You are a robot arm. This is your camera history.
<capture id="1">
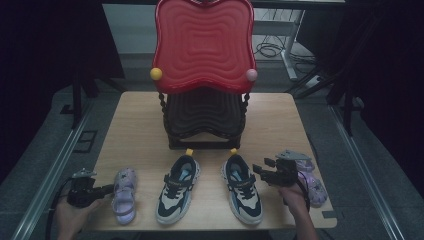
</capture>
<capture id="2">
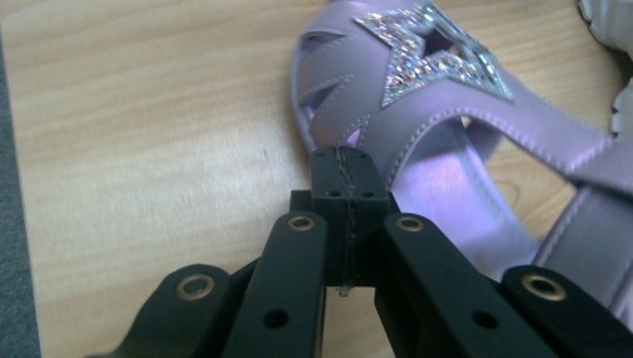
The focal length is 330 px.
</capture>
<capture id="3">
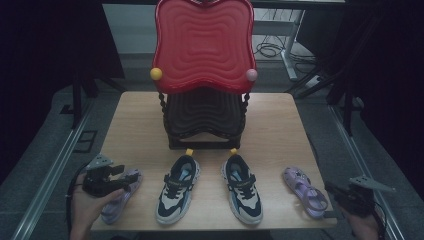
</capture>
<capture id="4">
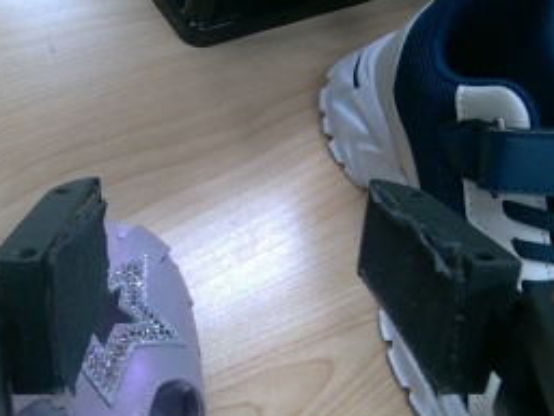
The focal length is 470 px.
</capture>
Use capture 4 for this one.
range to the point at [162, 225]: 20.8 centimeters
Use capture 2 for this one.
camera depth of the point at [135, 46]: 12.5 centimeters
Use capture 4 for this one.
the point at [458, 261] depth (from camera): 8.0 centimeters
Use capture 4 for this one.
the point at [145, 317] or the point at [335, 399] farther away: the point at [335, 399]
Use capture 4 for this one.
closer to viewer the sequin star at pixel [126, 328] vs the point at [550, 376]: the point at [550, 376]
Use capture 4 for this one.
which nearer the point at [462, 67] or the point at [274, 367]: the point at [274, 367]
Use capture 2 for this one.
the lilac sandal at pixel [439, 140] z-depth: 12.1 centimeters
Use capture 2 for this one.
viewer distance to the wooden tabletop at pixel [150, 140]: 11.6 centimeters
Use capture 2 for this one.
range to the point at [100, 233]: 10.4 centimeters
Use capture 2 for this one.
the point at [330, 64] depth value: 12.3 centimeters
